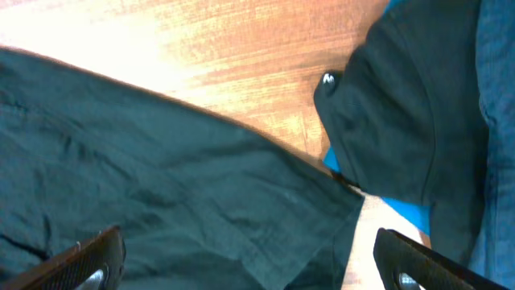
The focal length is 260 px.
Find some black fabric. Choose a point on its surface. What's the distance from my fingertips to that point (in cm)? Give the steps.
Where the fingertips would meet: at (254, 240), depth: about 9.5 cm
Black fabric: at (397, 107), depth: about 24.7 cm
Forward = object depth - fingertip depth = 24.7 - 9.5 = 15.2 cm
Right of the fingertips: about 13.6 cm
Down from the fingertips: about -7.0 cm
Distance = sqrt(forward^2 + right^2 + down^2) = sqrt(15.2^2 + 13.6^2 + (-7.0)^2) = 21.6 cm
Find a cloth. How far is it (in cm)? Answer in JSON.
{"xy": [492, 263], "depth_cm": 23.8}
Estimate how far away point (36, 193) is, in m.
0.307
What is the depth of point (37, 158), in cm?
30.4
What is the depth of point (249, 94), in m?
0.281
